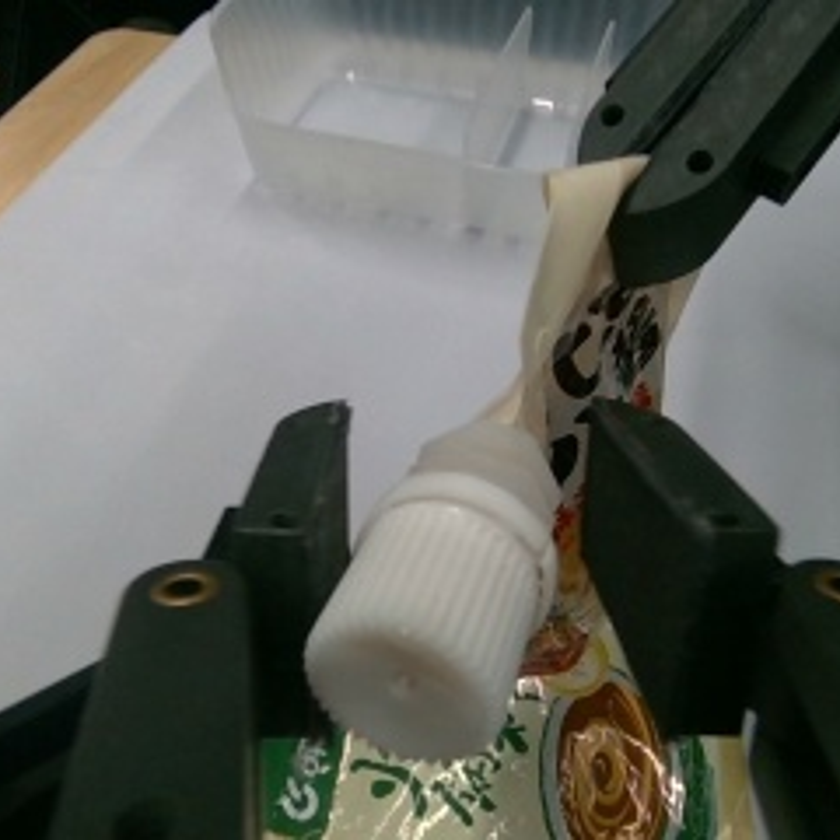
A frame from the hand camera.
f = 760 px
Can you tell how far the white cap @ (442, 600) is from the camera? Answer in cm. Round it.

7 centimetres

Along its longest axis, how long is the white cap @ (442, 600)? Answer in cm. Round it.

4 centimetres

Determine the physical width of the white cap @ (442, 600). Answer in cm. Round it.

2 centimetres

